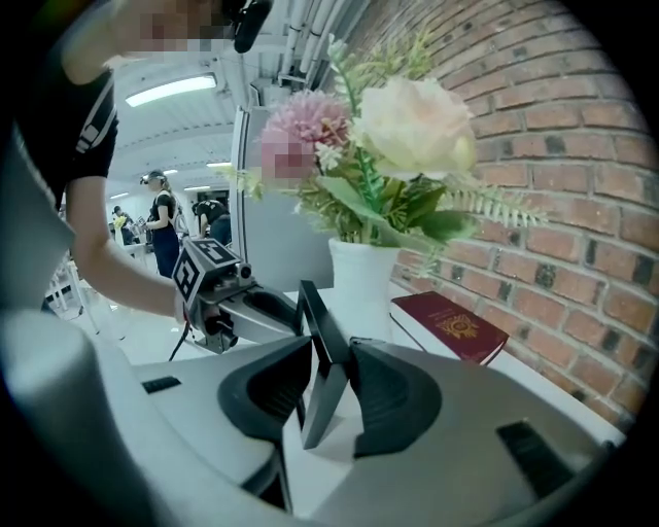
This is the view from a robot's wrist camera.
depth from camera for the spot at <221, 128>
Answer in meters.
2.210 m.

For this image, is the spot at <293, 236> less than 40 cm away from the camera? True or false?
False.

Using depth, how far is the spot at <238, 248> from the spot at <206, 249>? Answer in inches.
22.4 in.

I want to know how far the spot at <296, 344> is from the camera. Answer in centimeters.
9.2 cm.

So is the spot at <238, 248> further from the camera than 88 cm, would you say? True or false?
False.

